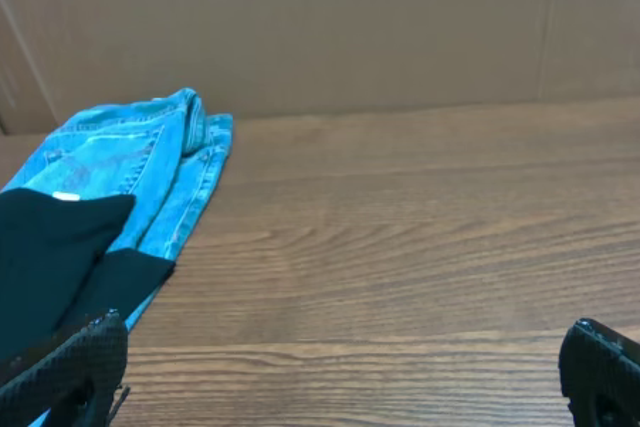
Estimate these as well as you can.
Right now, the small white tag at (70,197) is 423 mm from the gripper tips.
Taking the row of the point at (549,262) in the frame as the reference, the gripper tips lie below it.
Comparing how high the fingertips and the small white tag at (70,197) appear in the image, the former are lower.
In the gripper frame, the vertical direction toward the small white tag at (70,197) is down.
